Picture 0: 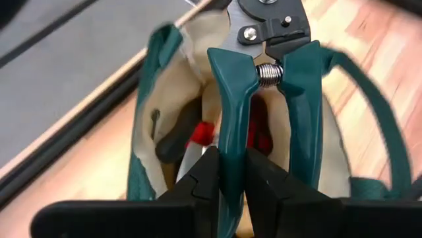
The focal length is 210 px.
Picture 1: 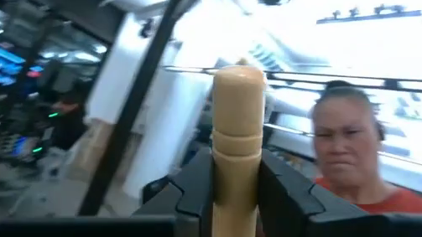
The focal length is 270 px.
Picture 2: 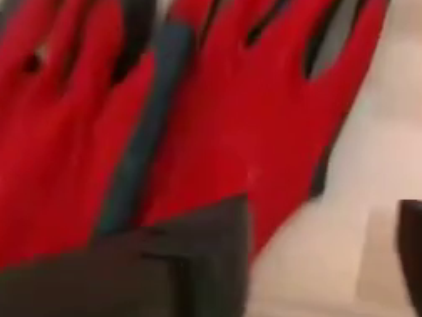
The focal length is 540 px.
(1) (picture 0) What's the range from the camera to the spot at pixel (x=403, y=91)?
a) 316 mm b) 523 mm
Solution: a
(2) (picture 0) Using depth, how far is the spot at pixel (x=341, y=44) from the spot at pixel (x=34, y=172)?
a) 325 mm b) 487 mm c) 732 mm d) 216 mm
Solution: b
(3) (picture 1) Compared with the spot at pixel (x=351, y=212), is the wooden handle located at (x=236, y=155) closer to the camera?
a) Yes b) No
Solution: b
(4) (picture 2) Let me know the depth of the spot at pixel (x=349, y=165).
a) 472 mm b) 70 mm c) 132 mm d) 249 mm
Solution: d
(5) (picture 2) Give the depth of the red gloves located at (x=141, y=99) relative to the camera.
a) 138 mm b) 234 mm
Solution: b
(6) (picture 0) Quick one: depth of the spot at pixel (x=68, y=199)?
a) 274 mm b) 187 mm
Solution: a
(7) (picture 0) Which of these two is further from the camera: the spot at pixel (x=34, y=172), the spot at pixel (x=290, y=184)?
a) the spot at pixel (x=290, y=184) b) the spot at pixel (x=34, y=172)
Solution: b
